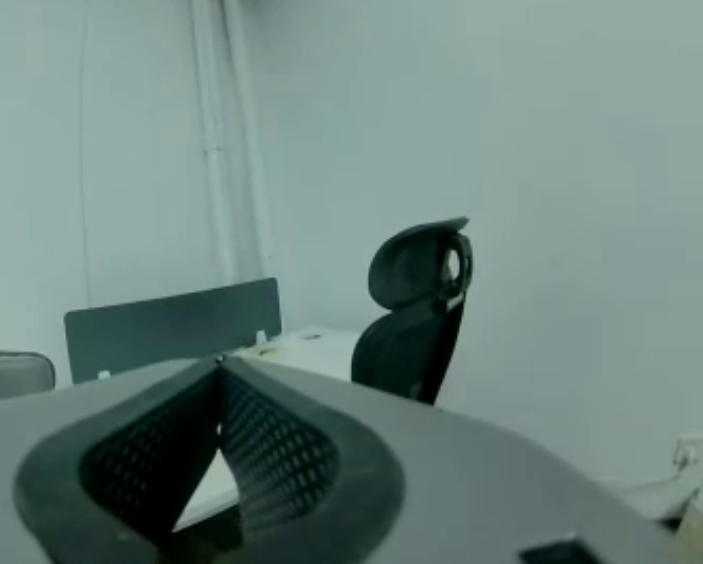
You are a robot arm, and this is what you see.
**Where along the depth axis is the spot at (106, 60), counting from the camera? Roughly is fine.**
The camera sees the spot at (106, 60) at a depth of 76 centimeters.

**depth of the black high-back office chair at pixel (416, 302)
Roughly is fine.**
The camera sees the black high-back office chair at pixel (416, 302) at a depth of 66 centimeters.

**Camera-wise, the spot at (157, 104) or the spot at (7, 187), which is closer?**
Of the two, the spot at (157, 104) and the spot at (7, 187), the one nearest the camera is the spot at (7, 187).

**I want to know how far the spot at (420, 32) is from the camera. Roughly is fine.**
The distance from the camera to the spot at (420, 32) is 99 centimeters.

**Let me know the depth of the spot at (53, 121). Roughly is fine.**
The distance from the camera to the spot at (53, 121) comes out to 64 centimeters.

